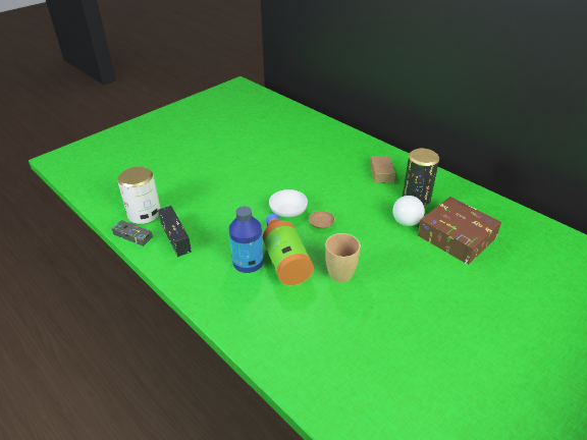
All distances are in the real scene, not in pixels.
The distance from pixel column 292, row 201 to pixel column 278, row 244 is 8.5 inches.
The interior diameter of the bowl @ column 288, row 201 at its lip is 3.3 inches.
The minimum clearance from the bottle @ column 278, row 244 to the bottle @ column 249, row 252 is 0.3 inches.
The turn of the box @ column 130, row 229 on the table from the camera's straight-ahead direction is 63 deg.
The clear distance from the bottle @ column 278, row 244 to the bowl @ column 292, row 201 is 1.0 inches.
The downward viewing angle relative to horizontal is 41 deg.
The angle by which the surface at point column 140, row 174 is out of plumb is 90 deg.
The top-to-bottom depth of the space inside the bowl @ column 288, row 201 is 1.0 inches.
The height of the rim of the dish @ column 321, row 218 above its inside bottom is 0.4 inches.
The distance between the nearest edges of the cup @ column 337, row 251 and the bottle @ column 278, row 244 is 1.0 inches.
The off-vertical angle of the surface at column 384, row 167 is 90 deg.
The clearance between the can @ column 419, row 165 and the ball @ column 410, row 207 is 1.0 inches.
